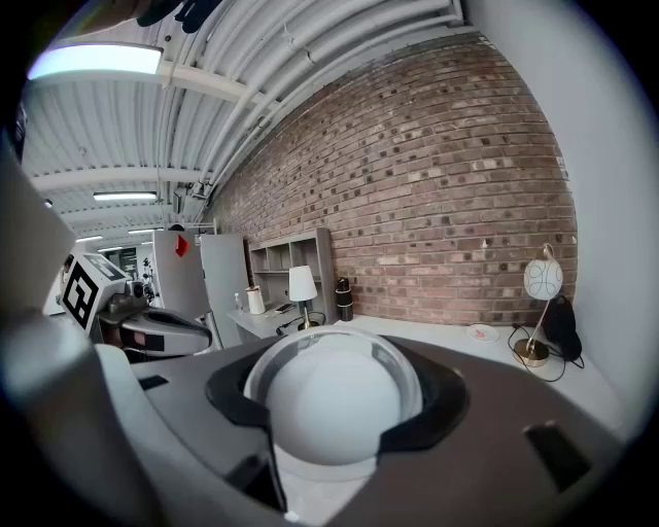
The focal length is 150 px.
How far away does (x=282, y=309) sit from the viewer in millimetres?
1225

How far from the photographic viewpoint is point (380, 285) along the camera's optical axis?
0.869 metres

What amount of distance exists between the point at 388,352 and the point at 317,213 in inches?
42.51

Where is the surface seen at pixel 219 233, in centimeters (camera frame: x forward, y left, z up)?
(257.4, 214.6, 54.8)

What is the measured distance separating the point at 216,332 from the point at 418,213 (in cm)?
213.8

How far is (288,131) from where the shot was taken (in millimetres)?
1161

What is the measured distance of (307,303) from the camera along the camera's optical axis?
1.164m

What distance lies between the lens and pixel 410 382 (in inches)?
2.43

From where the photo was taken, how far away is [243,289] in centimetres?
171.7

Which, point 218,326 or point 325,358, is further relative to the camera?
point 218,326

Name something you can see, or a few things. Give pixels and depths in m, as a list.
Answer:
- cup (335, 402): 0.070 m

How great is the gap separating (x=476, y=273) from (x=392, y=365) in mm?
794

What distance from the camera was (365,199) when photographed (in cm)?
85.3

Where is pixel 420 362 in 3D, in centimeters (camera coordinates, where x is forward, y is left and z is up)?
(6.6, -4.5, -5.2)

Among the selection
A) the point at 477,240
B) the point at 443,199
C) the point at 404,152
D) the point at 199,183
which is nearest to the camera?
the point at 477,240

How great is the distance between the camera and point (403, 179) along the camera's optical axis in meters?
0.710

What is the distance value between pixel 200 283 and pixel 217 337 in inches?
25.01

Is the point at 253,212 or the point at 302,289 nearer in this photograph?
the point at 302,289
